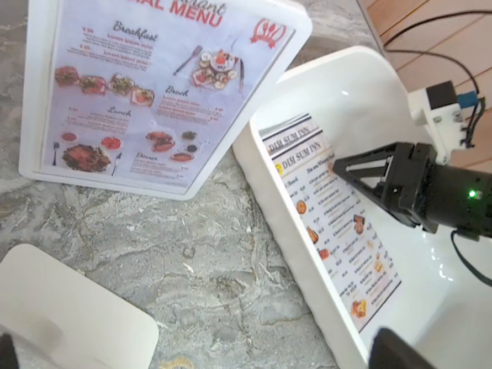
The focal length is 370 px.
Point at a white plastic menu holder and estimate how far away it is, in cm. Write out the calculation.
Location: (162, 49)
Opposite edges: (27, 40), (247, 120)
Apparent size = sqrt((247 - 27)**2 + (120 - 40)**2) = 234 px
Actual size ~ 16.2 cm
Depth = focal length * actual size / apparent size = 370 * 16.2 / 234 = 25.6 cm
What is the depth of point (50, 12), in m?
0.21
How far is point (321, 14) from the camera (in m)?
0.56
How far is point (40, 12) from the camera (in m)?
0.21
